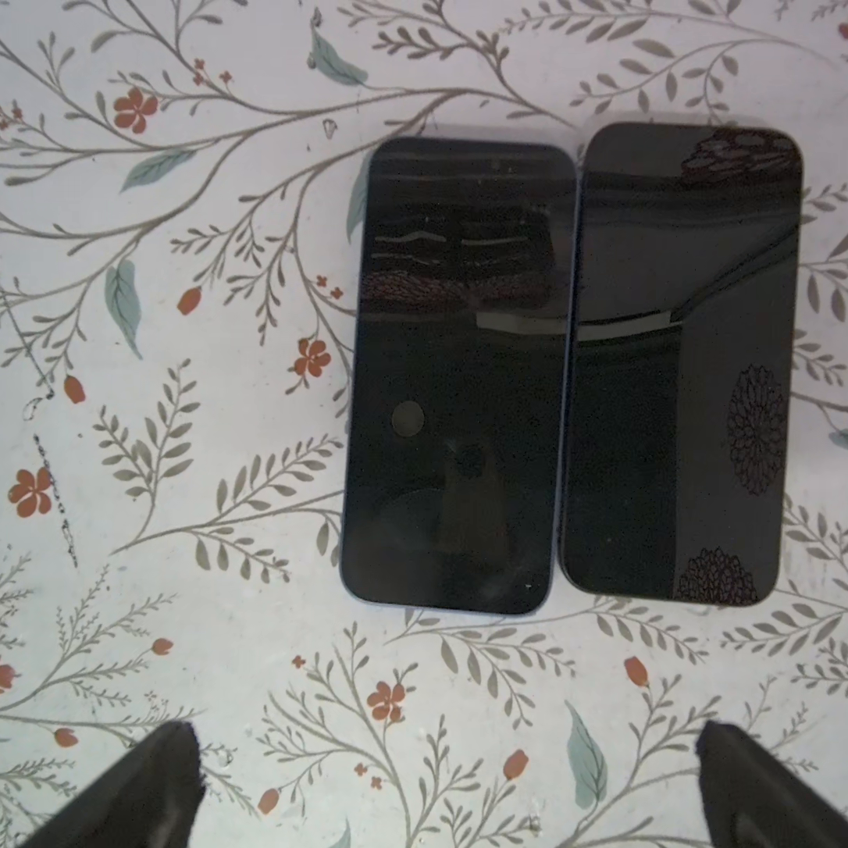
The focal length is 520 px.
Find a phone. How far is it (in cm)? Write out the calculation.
Location: (468, 232)
Endpoints: (353, 368), (562, 382)
Size in the image = √((562 - 353)² + (382 - 368)²) = 209 px
True size ≈ 7.1 cm
Depth = focal length × true size / size in the image = 520 × 7.1 / 209 = 17.7 cm
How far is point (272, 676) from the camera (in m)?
0.183
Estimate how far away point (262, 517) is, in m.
0.185
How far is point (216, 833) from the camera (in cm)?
18.1
